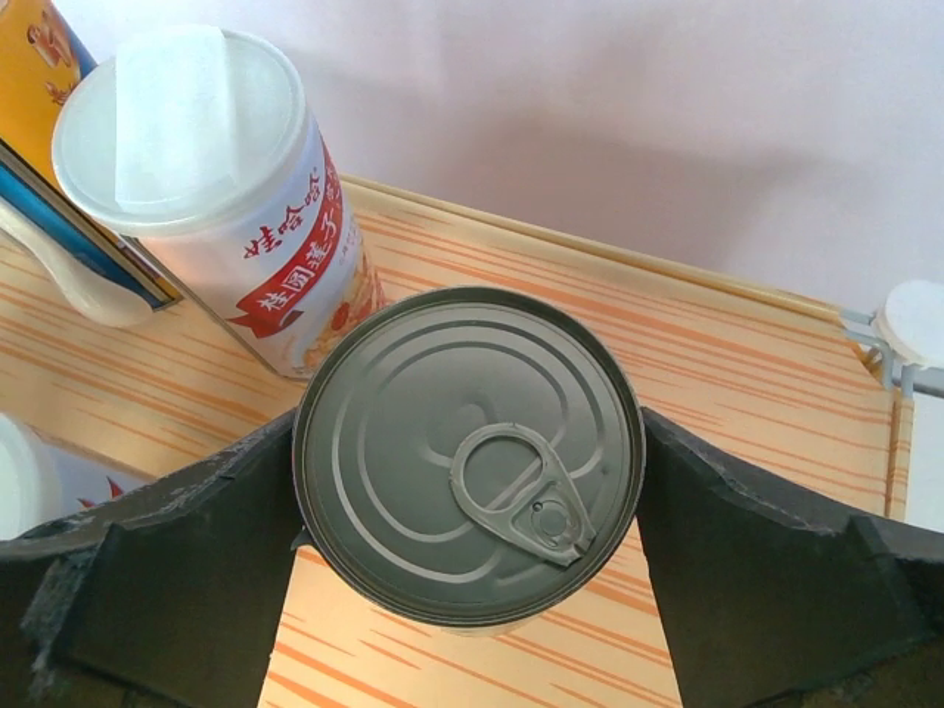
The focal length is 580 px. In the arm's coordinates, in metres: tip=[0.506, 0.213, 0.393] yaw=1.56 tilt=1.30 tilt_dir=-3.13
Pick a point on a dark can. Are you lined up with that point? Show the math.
Dark can: pixel (471, 450)
Where the gripper would land if lowered vertically: (469, 419)
Error right in the picture ≈ 0.002 m
Error up in the picture ≈ -0.015 m
Picture right, in the arm's axes = (cos(yaw), sin(yaw)) = (cos(1.56), sin(1.56)) = (0.011, 1.000)
Picture up, in the arm's axes = (-sin(yaw), cos(yaw)) = (-1.000, 0.011)
Move = error right * picture right + error up * picture up = 0.002 * (0.011, 1.000) + (-0.015) * (-1.000, 0.011) = (0.015, 0.002) m
Goal = tip + move = (0.506, 0.213) + (0.015, 0.002) = (0.521, 0.215) m
Distance to move = sqrt(0.015^2 + 0.002^2) = 0.015 m
Lined up (within 0.02 m)? 0.015 < 0.02, so yes
